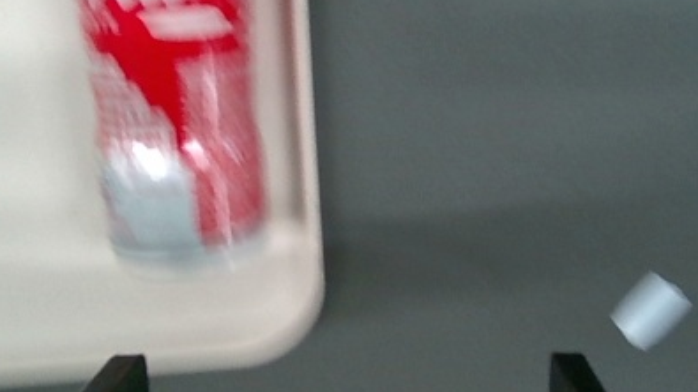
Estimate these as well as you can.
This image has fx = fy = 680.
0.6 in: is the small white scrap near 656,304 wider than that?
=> Yes.
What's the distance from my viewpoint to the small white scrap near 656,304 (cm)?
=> 29.4 cm.
